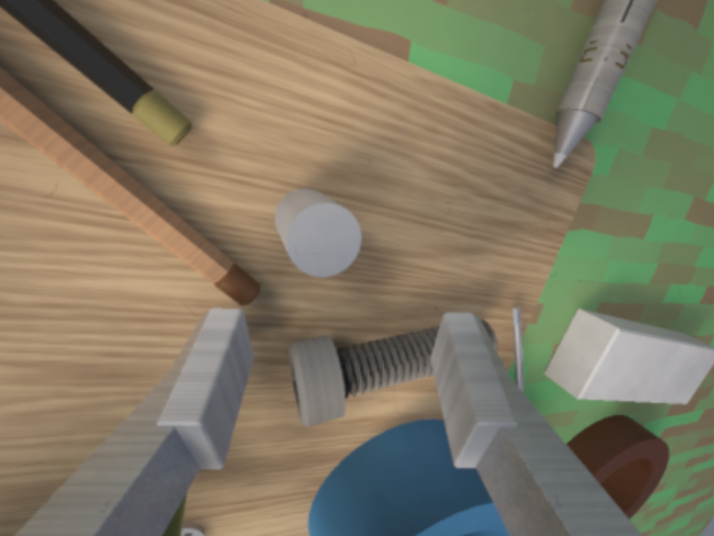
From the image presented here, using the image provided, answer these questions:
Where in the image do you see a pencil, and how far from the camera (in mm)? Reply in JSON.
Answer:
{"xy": [105, 177], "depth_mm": 89}

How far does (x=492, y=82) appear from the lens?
12.6 centimetres

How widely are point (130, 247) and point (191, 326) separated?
33 mm

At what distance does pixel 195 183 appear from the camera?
0.344 feet

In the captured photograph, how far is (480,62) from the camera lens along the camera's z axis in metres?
0.122

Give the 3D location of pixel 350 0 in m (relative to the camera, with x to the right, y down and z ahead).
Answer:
(-0.002, -0.082, 0.102)

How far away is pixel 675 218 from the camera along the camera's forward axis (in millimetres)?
192

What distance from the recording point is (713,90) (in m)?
0.166

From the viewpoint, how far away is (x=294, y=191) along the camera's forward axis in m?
0.114

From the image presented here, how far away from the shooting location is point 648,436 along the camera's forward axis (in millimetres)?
234

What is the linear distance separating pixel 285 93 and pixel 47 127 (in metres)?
0.061

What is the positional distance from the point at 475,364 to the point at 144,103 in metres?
0.112

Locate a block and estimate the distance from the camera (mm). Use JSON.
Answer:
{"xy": [628, 361], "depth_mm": 182}

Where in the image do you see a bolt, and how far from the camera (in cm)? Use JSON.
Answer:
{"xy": [357, 370], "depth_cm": 12.4}

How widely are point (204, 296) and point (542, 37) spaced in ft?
0.524

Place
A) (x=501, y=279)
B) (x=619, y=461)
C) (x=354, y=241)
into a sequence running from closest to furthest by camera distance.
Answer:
(x=354, y=241) < (x=501, y=279) < (x=619, y=461)

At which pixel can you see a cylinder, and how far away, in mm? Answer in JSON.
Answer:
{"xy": [318, 232], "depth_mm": 92}

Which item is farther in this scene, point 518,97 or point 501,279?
point 501,279

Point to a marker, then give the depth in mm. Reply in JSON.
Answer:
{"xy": [604, 59], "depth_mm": 121}

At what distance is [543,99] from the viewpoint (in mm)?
136

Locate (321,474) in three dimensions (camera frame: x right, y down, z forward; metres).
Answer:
(-0.018, 0.105, 0.167)
